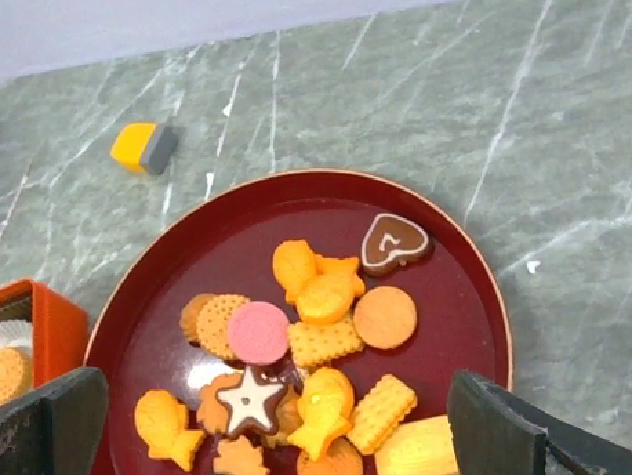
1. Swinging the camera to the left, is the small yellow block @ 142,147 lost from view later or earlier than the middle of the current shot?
Later
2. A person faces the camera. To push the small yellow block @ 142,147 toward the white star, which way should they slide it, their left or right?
Left
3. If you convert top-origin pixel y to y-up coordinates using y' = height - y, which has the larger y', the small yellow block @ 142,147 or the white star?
The small yellow block
